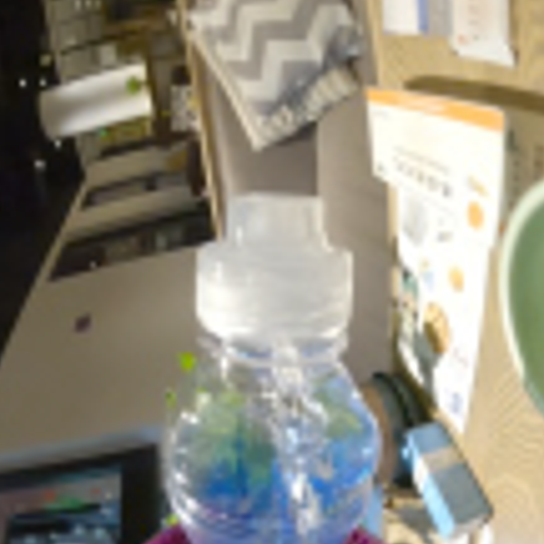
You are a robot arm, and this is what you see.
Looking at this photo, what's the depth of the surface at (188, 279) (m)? 3.120m
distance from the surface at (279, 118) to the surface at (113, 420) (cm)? 155.0cm
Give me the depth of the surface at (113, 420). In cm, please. 190.7cm
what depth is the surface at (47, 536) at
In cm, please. 139.3cm
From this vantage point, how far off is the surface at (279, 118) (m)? 1.152m
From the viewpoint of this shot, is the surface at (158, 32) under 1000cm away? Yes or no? yes
